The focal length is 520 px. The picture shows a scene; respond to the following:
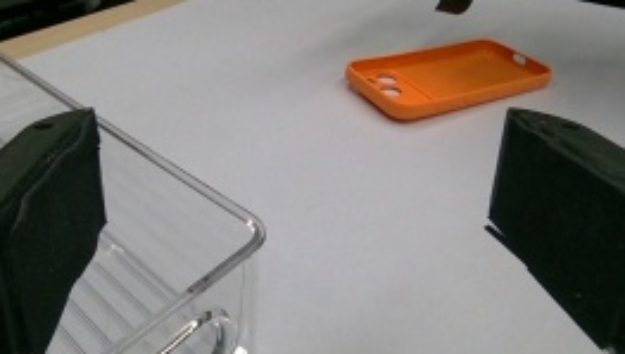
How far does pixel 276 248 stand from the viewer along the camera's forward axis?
0.258 m

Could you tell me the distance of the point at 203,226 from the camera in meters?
0.186

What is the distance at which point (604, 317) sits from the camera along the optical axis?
8.0cm

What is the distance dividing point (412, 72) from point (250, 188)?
190 mm

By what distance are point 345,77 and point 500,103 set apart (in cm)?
11.6

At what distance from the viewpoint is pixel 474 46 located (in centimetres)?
44.7

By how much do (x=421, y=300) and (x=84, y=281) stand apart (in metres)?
0.153

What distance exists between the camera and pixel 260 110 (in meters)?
0.362

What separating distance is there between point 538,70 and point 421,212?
0.677 feet

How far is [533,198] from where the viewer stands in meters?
0.092

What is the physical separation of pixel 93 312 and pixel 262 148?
146mm

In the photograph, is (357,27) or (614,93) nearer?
(614,93)

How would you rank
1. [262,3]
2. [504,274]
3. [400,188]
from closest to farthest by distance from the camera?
[504,274], [400,188], [262,3]

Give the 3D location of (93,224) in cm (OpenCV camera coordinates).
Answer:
(-4.1, 0.9, 9.3)

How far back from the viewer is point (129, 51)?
16.91 inches

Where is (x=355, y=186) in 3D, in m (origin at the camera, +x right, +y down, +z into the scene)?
(0.024, 0.005, 0.301)

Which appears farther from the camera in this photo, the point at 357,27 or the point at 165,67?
the point at 357,27

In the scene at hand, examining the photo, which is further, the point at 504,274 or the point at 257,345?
the point at 504,274

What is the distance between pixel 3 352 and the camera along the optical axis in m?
0.069

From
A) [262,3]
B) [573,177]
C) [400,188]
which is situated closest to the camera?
[573,177]

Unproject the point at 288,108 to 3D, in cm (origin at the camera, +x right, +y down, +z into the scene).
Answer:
(-1.8, -5.0, 36.6)

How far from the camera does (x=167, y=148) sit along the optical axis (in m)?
0.319

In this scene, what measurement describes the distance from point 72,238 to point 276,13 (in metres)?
0.468
